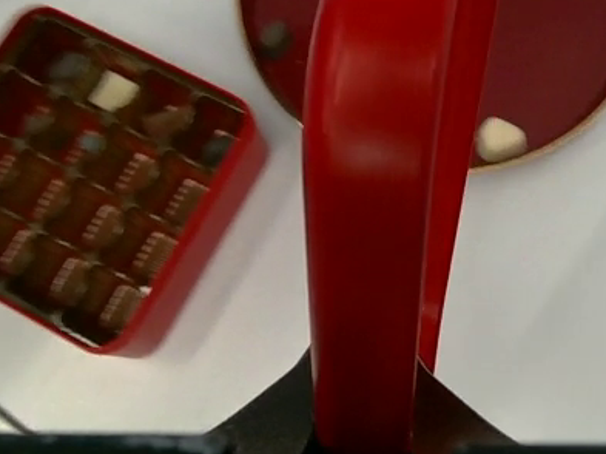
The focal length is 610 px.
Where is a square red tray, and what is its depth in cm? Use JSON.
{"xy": [80, 184], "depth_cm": 40.7}
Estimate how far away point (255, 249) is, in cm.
42.4
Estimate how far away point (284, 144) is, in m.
0.438
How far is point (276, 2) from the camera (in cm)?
45.6
